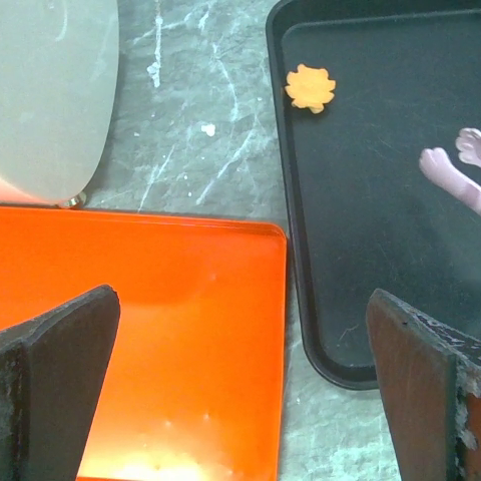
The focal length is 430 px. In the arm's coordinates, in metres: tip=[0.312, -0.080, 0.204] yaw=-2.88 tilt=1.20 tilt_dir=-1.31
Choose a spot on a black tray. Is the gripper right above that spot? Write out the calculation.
Black tray: pixel (436, 89)
Going straight down, the gripper lands at: (246, 342)
Offset right in the image ≈ 0.166 m
Offset up in the image ≈ 0.224 m
Image right, in the arm's axes = (cos(yaw), sin(yaw)) = (cos(-2.88), sin(-2.88)) = (-0.966, -0.259)
Image up, in the arm's axes = (-sin(yaw), cos(yaw)) = (0.259, -0.966)
Move = offset right · image right + offset up · image up = 0.166 · (-0.966, -0.259) + 0.224 · (0.259, -0.966) = (-0.102, -0.259) m
Target = tip + move = (0.312, -0.080) + (-0.102, -0.259) = (0.210, -0.339) m
Length of the move = √((-0.102)² + (-0.259)²) = 0.278 m
Lined up (within 0.02 m)? 0.278 ≥ 0.02, so no
